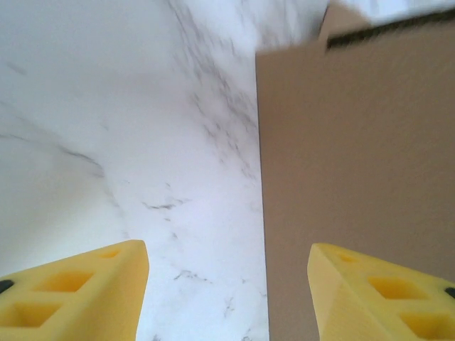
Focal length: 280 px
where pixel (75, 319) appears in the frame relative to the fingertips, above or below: below
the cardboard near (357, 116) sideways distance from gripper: right by 6.0 centimeters
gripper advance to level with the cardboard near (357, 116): 5.9 centimeters
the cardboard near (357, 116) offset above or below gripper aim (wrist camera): up by 3.0 centimeters
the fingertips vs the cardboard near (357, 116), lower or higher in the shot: lower
